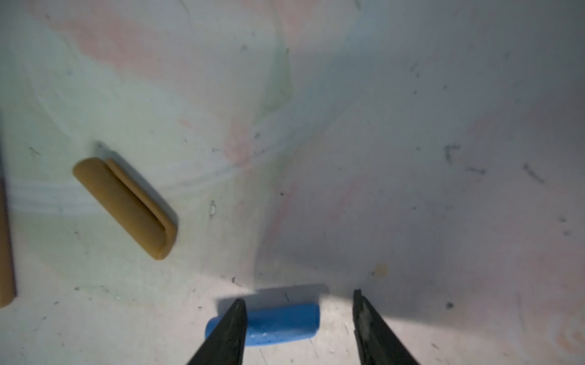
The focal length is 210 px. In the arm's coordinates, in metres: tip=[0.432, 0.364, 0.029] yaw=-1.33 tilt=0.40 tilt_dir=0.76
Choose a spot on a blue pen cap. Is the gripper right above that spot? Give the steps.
Blue pen cap: pixel (282, 325)
Going straight down, the gripper lands at: (298, 297)
Offset right in the image ≈ -0.008 m
Offset up in the image ≈ -0.010 m
Image right, in the arm's axes = (cos(yaw), sin(yaw)) = (cos(-1.33), sin(-1.33)) = (0.238, -0.971)
Image up, in the arm's axes = (-sin(yaw), cos(yaw)) = (0.971, 0.238)
Move = offset right * image right + offset up * image up = -0.008 * (0.238, -0.971) + (-0.010) * (0.971, 0.238) = (-0.012, 0.005) m
Goal = tip + move = (0.432, 0.364) + (-0.012, 0.005) = (0.420, 0.369) m
Length of the move = sqrt((-0.012)^2 + 0.005^2) = 0.013 m
Lined up (within 0.02 m)? 0.013 < 0.02, so yes
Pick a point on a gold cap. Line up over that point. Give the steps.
Gold cap: pixel (126, 205)
Going straight down, the gripper lands at: (298, 297)
Offset right in the image ≈ -0.083 m
Offset up in the image ≈ 0.043 m
Image right, in the arm's axes = (cos(yaw), sin(yaw)) = (cos(-1.33), sin(-1.33)) = (0.238, -0.971)
Image up, in the arm's axes = (-sin(yaw), cos(yaw)) = (0.971, 0.238)
Move = offset right * image right + offset up * image up = -0.083 * (0.238, -0.971) + 0.043 * (0.971, 0.238) = (0.022, 0.091) m
Goal = tip + move = (0.432, 0.364) + (0.022, 0.091) = (0.454, 0.455) m
Length of the move = sqrt(0.022^2 + 0.091^2) = 0.094 m
Already lined up (within 0.02 m)? 0.094 >= 0.02, so no
